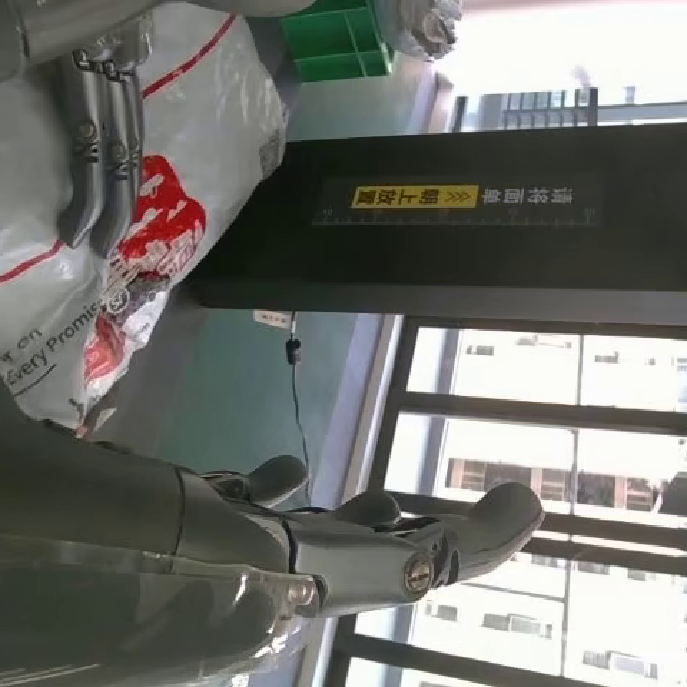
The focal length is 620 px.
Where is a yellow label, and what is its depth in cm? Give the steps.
Pixel: (405, 198)
Opposite edges: (354, 196), (478, 196)
Apparent size = 478 − 354 = 124 px
Physical size ≈ 9.3 cm
Depth = focal length × physical size / apparent size = 620 × 9.3 / 124 = 46.5 cm
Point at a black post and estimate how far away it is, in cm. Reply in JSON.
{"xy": [576, 215], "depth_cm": 40.0}
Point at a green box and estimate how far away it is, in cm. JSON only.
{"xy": [339, 35], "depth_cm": 58.0}
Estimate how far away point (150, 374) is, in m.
0.437
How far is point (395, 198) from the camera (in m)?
0.450
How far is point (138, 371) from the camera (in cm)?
42.2
